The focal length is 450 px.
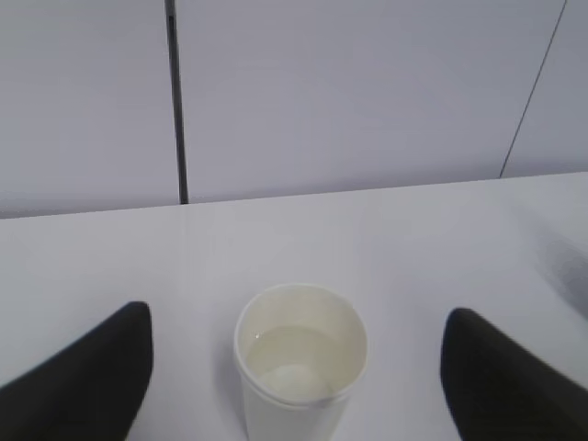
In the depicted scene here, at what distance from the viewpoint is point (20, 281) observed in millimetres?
345

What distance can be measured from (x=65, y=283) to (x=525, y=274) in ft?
1.237

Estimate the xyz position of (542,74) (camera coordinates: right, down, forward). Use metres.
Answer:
(0.264, -0.139, 0.485)

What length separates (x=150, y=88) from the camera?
0.383 meters

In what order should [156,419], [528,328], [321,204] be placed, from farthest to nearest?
[321,204] → [528,328] → [156,419]

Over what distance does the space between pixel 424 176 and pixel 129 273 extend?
13.09 inches

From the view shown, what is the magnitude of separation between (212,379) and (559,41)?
46.3cm

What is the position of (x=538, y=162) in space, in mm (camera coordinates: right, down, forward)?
(300, -53, 558)

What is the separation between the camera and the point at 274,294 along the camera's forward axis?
0.254m

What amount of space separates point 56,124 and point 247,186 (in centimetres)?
17.6

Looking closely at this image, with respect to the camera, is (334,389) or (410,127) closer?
(334,389)

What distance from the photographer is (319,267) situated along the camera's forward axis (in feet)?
1.251

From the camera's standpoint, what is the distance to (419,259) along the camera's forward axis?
0.400 metres

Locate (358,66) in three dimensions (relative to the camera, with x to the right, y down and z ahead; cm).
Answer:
(6.0, -13.0, 42.3)

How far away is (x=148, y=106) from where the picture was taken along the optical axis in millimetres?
390

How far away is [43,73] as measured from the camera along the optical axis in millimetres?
360

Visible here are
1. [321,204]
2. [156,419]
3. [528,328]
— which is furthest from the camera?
[321,204]

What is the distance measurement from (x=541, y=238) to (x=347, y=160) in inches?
7.97

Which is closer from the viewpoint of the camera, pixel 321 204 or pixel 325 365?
pixel 325 365

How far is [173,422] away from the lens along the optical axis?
264 millimetres

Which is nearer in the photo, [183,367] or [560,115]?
[183,367]

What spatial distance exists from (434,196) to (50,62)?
37.9 cm

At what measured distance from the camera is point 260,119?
1.393ft
